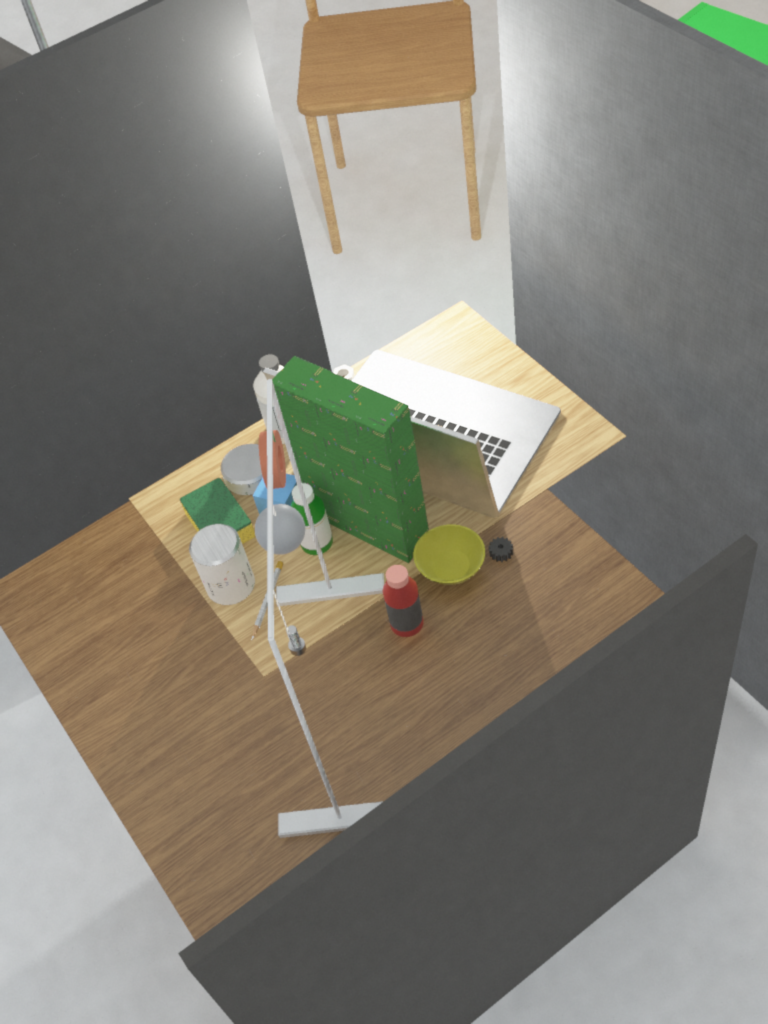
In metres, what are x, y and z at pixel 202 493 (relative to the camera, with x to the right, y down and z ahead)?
(-0.283, -0.029, 1.844)

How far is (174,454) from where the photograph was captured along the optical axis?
7.495ft

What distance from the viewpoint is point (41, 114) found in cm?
169.9

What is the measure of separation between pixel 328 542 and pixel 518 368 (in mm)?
462

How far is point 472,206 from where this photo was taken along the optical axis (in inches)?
122.16

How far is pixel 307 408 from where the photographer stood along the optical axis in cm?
160.2

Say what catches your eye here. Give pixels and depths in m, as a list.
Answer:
- can [222,564]: 1.674 m
- bolt [295,642]: 1.307 m

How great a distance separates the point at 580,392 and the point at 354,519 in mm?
631

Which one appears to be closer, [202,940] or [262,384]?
[202,940]

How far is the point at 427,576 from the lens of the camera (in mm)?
1701

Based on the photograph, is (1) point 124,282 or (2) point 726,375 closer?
(2) point 726,375

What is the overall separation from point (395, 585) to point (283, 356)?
836 mm

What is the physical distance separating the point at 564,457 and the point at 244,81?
77.9 centimetres

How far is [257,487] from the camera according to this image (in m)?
1.817

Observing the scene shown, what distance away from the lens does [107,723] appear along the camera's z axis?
5.445ft

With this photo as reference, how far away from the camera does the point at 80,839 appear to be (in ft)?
7.454

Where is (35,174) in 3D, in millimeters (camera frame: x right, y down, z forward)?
(-516, -500, 1751)

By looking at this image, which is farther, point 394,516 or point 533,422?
point 533,422
